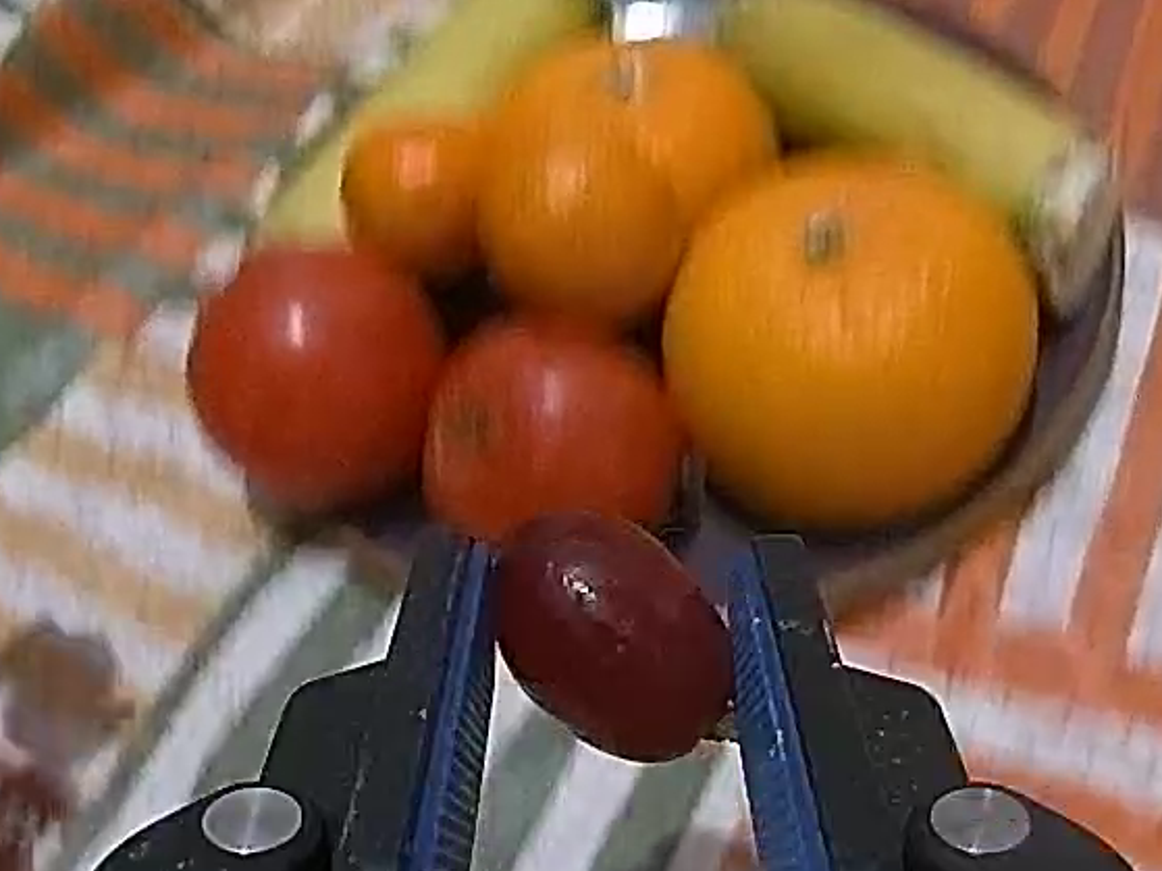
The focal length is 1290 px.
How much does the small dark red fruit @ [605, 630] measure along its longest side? 0.027 m
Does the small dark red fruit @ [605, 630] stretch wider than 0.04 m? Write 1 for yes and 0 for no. 0
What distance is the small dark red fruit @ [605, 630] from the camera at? 0.117 m
